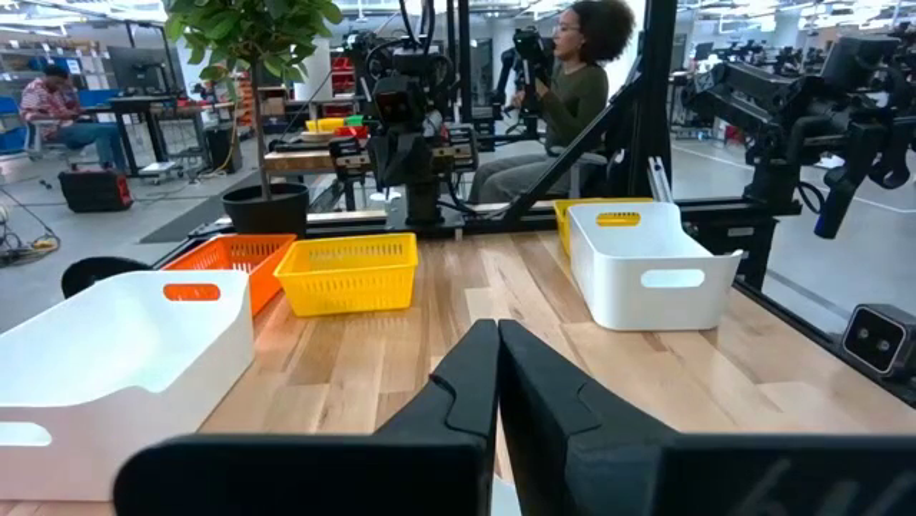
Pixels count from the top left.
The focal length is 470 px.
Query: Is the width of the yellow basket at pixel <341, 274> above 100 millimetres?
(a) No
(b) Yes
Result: b
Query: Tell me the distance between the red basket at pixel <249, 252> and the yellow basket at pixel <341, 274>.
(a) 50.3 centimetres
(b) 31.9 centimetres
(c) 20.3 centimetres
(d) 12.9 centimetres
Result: c
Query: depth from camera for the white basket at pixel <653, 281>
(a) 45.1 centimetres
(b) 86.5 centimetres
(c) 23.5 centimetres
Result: a
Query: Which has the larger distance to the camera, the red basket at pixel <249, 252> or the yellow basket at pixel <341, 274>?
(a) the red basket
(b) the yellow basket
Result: a
